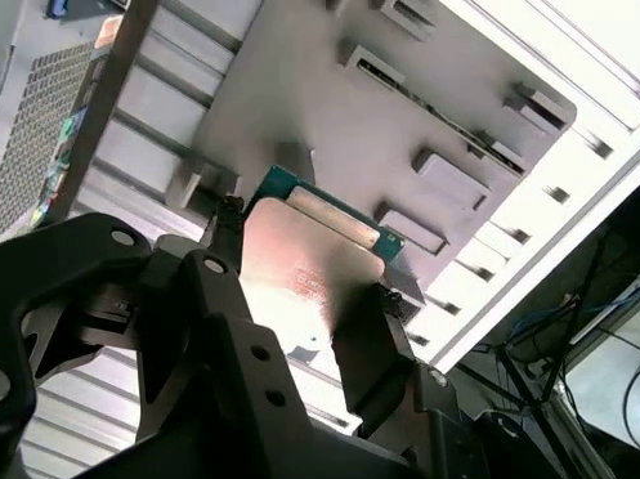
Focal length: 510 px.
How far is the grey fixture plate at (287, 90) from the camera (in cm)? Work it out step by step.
Physical size ≈ 21.5 cm
Opposite edges: (241, 49), (513, 188)
Size in pixels = √((513 − 241)² + (188 − 49)²) = 305 px
Distance from the camera = focal length × physical size ÷ size in pixels = 510 × 21.5 ÷ 305 = 36.0 cm
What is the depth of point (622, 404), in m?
1.435
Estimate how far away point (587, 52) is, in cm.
32.7
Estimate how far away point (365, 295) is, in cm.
15.0
